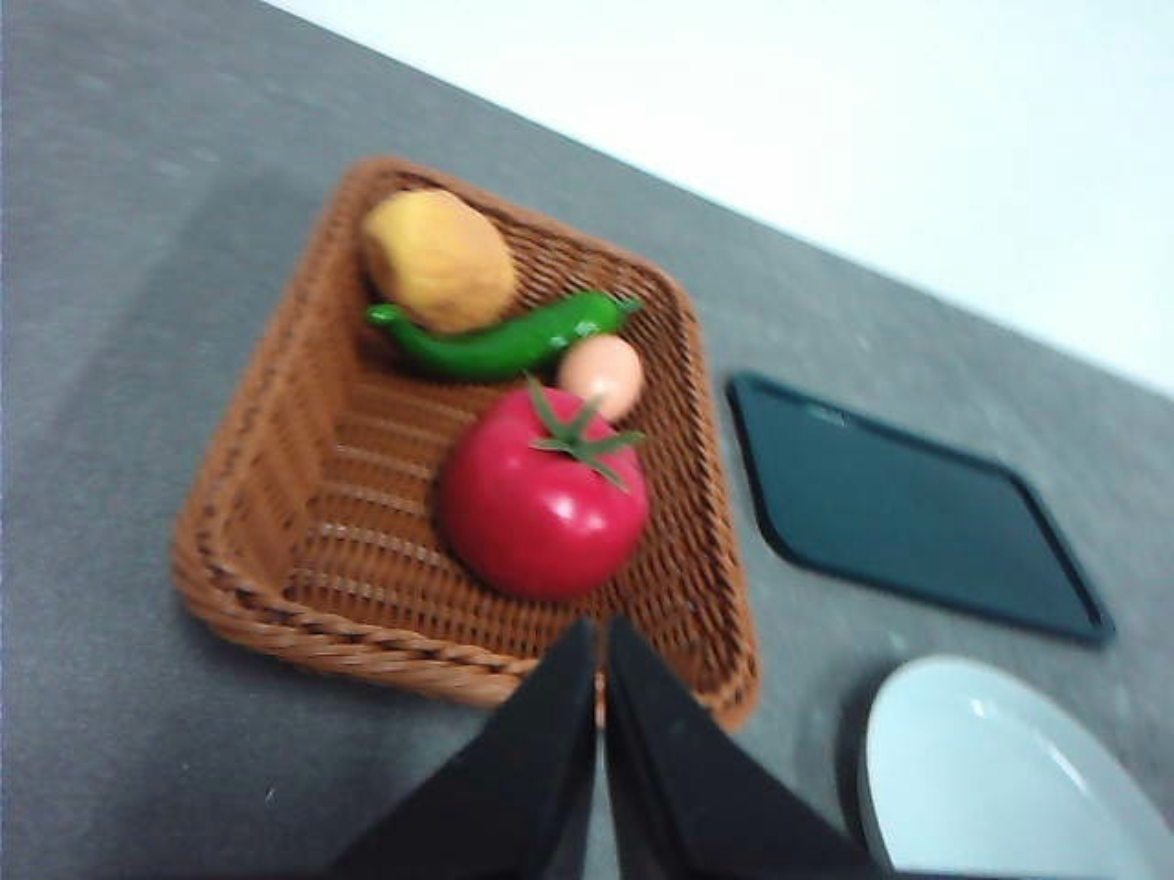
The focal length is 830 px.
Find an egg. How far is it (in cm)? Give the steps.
Location: (600, 367)
Opposite edges: (571, 350), (638, 395)
Size in pixels = √((638 - 571)² + (395 - 350)²) = 81 px
True size ≈ 4.1 cm
Depth = focal length × true size / size in pixels = 830 × 4.1 / 81 = 42.0 cm
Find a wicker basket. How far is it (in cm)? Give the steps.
Location: (312, 560)
Opposite edges: (244, 375), (736, 547)
Size in pixels = √((736 - 244)² + (547 - 375)²) = 521 px
True size ≈ 19.6 cm
Depth = focal length × true size / size in pixels = 830 × 19.6 / 521 = 31.2 cm
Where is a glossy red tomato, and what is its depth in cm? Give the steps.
Location: (532, 517)
Opposite edges: (455, 449), (626, 556)
Size in pixels = √((626 - 455)² + (556 - 449)²) = 202 px
True size ≈ 7.5 cm
Depth = focal length × true size / size in pixels = 830 × 7.5 / 202 = 30.8 cm
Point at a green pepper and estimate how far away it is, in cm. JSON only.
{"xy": [523, 343], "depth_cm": 41.9}
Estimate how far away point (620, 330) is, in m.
0.477
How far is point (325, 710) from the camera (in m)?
0.284
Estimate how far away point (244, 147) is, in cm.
49.0
